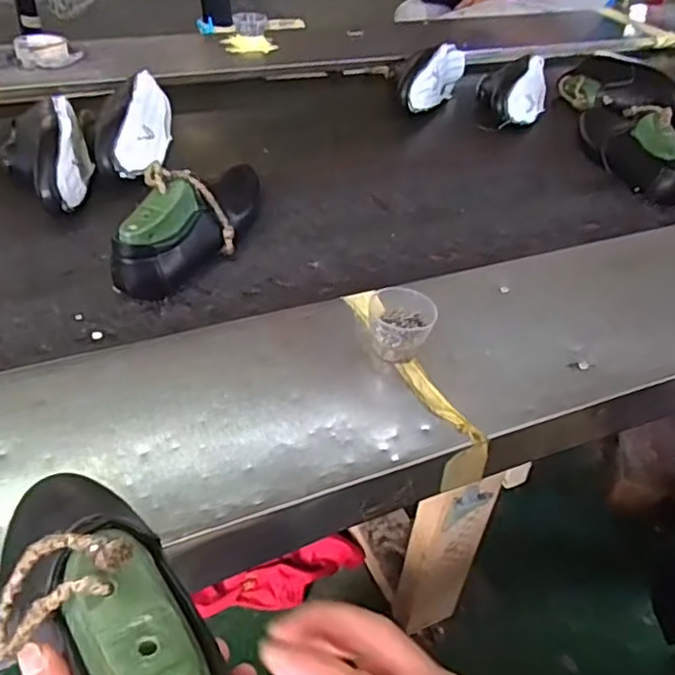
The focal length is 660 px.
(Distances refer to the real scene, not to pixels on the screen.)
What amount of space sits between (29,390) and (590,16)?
1.859m

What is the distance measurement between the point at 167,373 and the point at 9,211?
42.0cm

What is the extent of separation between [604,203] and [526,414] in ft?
1.855

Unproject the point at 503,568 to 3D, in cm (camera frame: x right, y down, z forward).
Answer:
(30.8, 43.0, 123.3)

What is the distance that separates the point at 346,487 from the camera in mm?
521

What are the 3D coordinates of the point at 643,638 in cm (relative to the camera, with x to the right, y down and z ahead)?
(52.8, 52.0, 114.4)

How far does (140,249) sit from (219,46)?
2.670ft

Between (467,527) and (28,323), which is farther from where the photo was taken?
(467,527)

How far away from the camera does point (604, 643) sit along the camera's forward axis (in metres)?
1.162

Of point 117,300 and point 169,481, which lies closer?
point 169,481

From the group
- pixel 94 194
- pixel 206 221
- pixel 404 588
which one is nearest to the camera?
pixel 206 221

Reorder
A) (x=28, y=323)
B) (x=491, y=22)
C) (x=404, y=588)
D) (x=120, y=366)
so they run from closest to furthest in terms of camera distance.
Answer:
(x=120, y=366) → (x=28, y=323) → (x=404, y=588) → (x=491, y=22)

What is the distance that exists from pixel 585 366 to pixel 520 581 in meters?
0.718

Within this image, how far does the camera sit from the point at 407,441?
55.4cm

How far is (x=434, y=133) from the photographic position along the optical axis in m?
1.142

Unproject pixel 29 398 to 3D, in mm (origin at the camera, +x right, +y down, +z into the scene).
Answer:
(-259, 51, 556)

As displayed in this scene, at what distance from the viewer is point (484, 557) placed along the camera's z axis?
1.240 meters

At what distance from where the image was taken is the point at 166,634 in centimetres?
29.2

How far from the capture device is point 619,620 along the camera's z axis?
1.168 metres

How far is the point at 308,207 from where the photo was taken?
90.9 centimetres

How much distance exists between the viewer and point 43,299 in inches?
28.54

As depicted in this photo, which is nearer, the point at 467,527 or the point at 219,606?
the point at 467,527

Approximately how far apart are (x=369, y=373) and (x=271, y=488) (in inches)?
6.47
